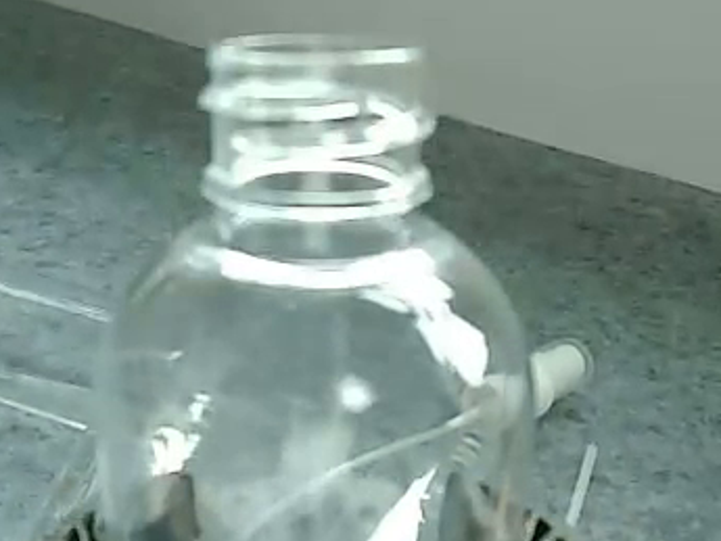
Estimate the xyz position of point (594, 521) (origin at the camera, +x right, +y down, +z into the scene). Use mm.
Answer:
(68, 73, 276)

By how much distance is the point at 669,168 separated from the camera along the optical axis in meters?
0.459

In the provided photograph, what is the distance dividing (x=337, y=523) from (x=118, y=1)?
52.5 centimetres

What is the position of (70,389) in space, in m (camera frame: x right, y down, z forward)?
(-0.095, 0.039, 0.301)

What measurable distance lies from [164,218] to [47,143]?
87mm

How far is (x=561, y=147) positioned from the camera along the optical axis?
0.479 m

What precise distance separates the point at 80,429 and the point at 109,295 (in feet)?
0.233

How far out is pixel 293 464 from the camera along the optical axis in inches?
3.94

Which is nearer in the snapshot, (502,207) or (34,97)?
(502,207)

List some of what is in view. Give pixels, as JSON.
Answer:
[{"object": "clear screw-necked bottle", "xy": [310, 356]}]

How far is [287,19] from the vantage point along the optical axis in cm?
51.8

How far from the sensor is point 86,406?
0.969 feet

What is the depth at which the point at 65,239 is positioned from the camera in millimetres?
374

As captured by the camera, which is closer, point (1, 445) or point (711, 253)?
point (1, 445)

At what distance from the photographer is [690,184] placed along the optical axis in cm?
45.7

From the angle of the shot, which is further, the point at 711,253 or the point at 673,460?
the point at 711,253

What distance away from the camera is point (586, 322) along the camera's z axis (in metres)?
0.358

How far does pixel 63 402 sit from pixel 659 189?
291mm
